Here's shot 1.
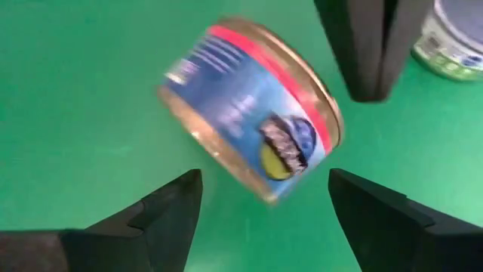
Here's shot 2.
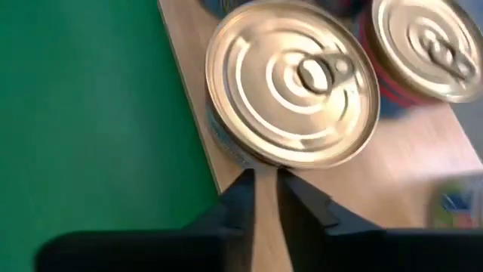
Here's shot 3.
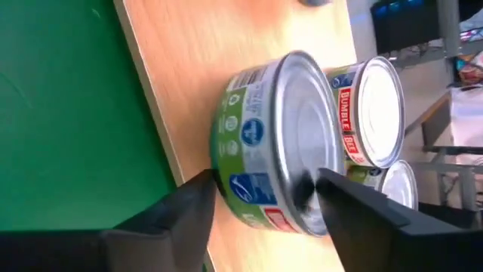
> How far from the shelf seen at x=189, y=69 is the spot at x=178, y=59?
0.3 inches
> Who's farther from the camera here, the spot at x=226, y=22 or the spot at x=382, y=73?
the spot at x=382, y=73
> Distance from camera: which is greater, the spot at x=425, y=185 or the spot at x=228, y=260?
the spot at x=425, y=185
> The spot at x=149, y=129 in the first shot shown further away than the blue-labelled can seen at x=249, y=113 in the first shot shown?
yes
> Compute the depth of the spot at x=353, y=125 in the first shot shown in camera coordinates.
6.5 inches
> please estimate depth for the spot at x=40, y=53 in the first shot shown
6.6 inches
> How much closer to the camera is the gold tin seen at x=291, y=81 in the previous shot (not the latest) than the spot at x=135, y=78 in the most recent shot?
1.7 inches
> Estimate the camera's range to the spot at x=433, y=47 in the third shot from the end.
6.6 inches
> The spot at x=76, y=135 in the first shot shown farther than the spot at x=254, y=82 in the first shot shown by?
3.0 inches
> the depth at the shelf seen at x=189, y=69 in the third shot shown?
4.8 inches
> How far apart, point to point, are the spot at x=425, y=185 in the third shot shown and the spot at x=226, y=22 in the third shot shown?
135.3 inches
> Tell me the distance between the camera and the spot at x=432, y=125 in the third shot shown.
126.7 inches
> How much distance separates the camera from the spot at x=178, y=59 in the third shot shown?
4.6 inches
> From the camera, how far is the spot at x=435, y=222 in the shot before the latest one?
6.1 inches
